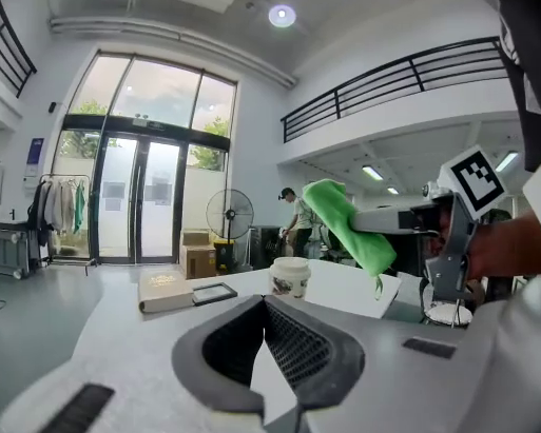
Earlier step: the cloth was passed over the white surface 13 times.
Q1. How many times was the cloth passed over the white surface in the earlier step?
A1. The cloth was passed over the white surface 13 times.

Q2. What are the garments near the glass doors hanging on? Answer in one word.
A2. Rack

Q3. i need the depth for the spot located at (348, 227)
A3. 0.19 m

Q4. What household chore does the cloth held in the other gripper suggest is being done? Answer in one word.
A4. Wiping

Q5. Which one is farther, camera-wise: the surface at (219, 267) or the lidded paper cup located at (289, 276)?
A5. the surface at (219, 267)

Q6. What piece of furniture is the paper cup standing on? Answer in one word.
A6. Table

Q7. distance between the surface at (236, 86) and the lidded paper cup located at (289, 276)?
A7. 4.64 m

